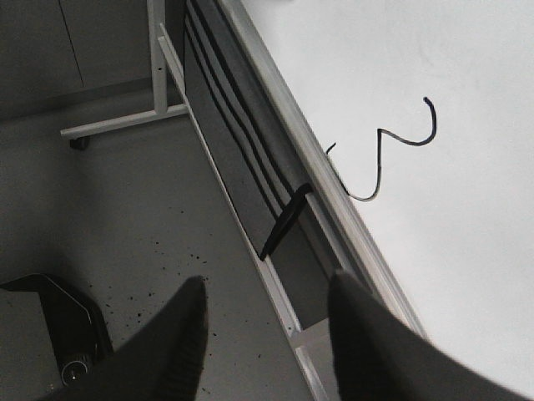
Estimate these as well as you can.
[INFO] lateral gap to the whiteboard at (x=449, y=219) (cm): right: 13.2
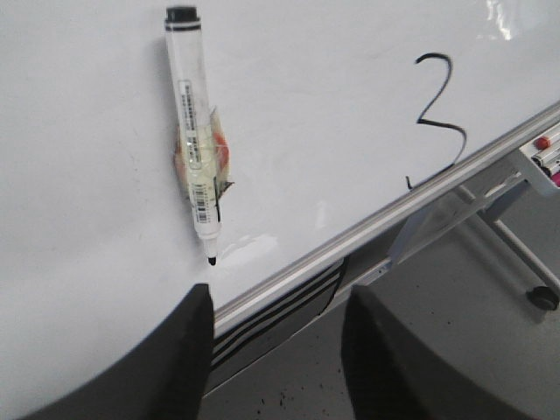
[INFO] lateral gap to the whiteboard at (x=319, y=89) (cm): right: 2.6
